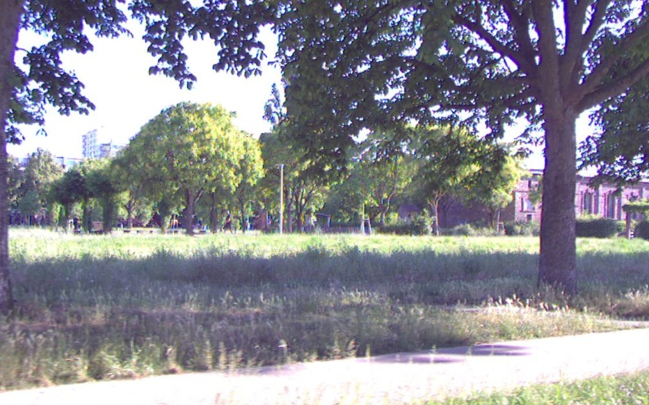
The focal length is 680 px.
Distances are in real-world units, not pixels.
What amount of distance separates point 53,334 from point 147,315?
136 cm

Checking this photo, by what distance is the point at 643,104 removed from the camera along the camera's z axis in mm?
17912

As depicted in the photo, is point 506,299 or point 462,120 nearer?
point 506,299

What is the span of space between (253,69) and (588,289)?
23.0 ft

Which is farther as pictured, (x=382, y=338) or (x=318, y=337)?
(x=382, y=338)

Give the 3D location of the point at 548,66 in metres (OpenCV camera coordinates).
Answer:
(3.82, -2.25, 12.52)

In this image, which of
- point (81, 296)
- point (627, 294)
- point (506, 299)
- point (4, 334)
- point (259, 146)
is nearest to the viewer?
point (4, 334)

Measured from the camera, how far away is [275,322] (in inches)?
289

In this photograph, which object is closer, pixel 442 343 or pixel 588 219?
pixel 442 343

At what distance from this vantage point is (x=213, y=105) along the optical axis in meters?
41.1

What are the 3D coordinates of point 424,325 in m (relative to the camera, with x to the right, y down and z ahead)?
(1.18, 1.43, 8.48)

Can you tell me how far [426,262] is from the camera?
59.8 feet

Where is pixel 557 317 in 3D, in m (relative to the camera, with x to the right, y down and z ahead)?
(3.17, 1.54, 9.92)

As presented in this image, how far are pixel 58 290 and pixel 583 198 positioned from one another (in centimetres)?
7800

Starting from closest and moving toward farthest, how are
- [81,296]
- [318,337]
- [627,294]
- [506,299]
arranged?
[318,337] < [81,296] < [506,299] < [627,294]

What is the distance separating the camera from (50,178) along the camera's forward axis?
49899 mm

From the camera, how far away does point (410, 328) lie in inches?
321

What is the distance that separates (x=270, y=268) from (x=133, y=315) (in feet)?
24.4

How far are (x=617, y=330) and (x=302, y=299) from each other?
4115 millimetres

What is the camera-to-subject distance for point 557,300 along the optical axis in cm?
1168

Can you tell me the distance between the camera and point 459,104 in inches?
583

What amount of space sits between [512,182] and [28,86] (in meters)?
66.7

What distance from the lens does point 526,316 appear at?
9.46 m
